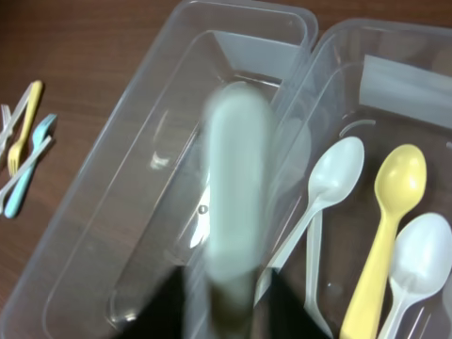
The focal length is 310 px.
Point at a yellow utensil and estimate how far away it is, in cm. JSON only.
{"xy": [14, 155], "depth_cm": 44.4}
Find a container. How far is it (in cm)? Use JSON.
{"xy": [395, 84], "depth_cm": 21.5}
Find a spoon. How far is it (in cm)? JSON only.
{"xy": [424, 246], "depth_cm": 20.7}
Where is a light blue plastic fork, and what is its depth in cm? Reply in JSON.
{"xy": [41, 131], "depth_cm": 43.9}
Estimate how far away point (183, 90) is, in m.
0.300
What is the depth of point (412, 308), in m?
0.213
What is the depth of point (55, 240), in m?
0.251
